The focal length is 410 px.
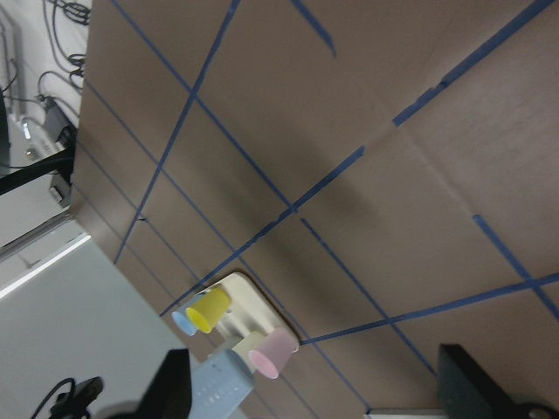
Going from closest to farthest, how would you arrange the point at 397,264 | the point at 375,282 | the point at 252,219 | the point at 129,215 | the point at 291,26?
the point at 291,26, the point at 397,264, the point at 375,282, the point at 252,219, the point at 129,215

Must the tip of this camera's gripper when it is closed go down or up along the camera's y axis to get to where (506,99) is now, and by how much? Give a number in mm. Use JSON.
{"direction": "up", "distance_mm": 158}

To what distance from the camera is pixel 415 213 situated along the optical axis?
505 millimetres

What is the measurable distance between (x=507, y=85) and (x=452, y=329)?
1.165 feet

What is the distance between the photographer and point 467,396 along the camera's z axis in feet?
0.398

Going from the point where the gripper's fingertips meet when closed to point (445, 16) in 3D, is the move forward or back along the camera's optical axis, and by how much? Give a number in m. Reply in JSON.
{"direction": "forward", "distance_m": 0.204}

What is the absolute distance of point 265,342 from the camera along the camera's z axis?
0.851m

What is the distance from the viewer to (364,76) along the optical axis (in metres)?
0.444

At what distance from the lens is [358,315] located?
2.288ft

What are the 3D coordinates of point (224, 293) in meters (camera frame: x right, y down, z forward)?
(-0.137, 0.201, 0.969)

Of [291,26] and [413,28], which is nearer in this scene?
[413,28]

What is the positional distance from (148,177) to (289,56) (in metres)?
0.513

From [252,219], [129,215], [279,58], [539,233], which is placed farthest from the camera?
[129,215]

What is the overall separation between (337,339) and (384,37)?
56.4 cm

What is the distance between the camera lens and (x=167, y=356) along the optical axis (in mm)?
136

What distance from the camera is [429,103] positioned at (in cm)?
41.8

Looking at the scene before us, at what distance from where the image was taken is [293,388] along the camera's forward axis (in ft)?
3.409

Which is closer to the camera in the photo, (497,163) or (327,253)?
(497,163)

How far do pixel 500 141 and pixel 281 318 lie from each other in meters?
0.597

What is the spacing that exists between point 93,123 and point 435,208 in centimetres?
76.3

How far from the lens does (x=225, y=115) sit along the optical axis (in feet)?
2.039

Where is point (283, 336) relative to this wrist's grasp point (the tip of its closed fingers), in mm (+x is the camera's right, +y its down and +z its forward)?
(-7, 211, 698)

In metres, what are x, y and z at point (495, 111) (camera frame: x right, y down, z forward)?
(0.202, -0.093, 0.383)

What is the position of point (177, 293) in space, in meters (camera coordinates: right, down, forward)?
(-0.299, 0.243, 1.174)

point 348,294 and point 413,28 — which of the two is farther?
point 348,294

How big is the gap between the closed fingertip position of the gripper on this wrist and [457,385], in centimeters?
5.4

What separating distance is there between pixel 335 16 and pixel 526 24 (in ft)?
0.590
